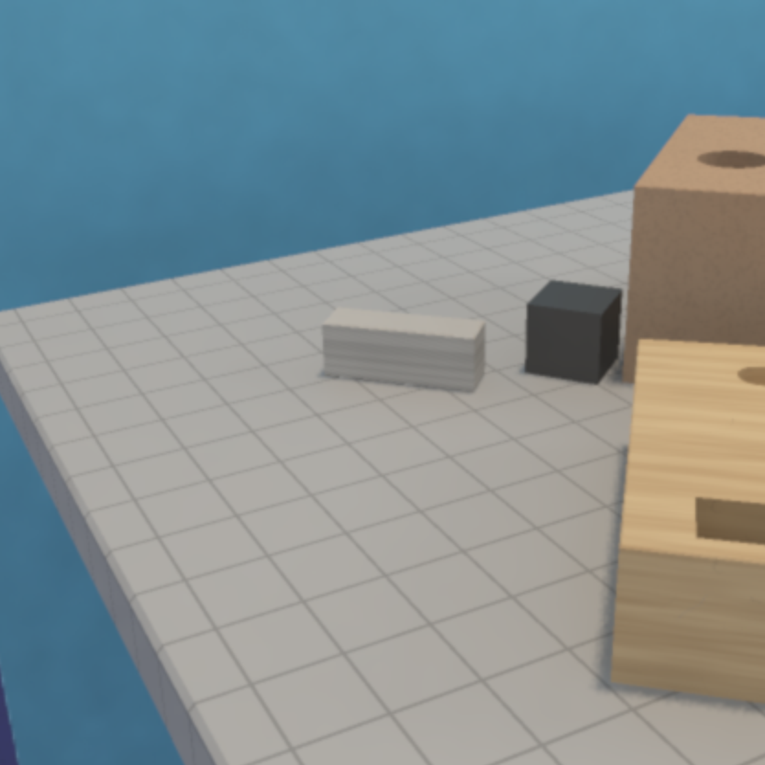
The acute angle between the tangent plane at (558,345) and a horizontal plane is 90°.
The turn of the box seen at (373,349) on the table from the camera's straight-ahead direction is 71°.
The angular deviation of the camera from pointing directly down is 65°.
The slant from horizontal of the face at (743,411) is 0°.
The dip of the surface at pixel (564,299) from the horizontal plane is 1°.
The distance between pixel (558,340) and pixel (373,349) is 73 millimetres.
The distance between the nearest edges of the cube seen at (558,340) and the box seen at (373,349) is 16 millimetres.
